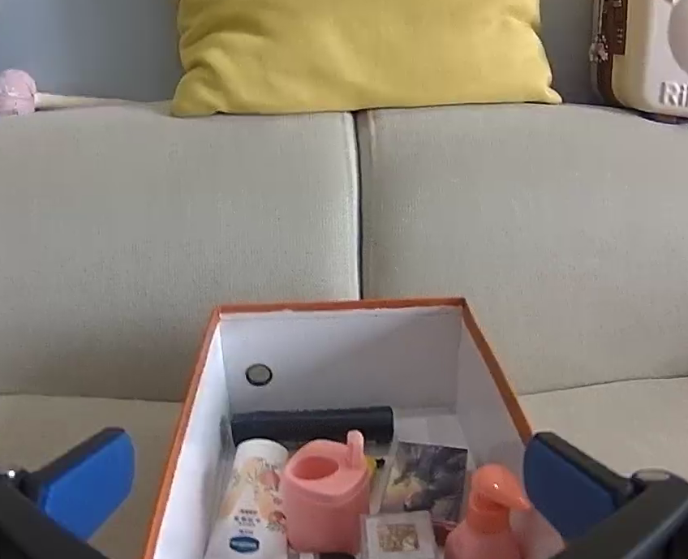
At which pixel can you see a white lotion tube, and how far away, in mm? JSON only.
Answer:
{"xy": [251, 504], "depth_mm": 422}

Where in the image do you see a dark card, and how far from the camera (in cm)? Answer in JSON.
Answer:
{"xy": [426, 475], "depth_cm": 42.8}

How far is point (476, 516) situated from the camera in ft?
1.062

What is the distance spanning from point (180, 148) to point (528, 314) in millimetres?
393

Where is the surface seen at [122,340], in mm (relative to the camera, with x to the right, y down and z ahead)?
(-225, 61, 592)

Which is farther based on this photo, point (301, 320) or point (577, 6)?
point (577, 6)

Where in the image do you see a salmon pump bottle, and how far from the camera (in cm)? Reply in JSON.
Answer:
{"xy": [487, 528], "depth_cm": 32.2}

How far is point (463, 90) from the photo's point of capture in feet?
2.096

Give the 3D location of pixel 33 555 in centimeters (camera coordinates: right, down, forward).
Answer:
(-3.8, 3.4, 6.3)

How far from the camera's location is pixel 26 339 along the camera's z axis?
58.5cm

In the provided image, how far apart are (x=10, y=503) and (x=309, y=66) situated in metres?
0.593

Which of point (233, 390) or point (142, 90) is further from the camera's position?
point (142, 90)

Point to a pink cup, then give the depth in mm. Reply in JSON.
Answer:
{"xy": [324, 496], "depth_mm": 367}

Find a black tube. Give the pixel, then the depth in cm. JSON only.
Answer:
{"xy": [312, 423], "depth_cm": 47.8}

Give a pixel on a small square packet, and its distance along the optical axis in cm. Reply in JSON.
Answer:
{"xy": [399, 538], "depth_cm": 34.5}

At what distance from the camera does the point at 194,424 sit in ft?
1.263

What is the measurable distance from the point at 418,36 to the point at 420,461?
17.04 inches

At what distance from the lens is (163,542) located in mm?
283

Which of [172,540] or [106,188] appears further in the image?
[106,188]

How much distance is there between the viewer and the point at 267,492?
430mm

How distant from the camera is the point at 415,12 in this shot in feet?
2.014

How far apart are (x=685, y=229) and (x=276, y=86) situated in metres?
0.472

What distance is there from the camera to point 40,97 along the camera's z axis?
706 millimetres
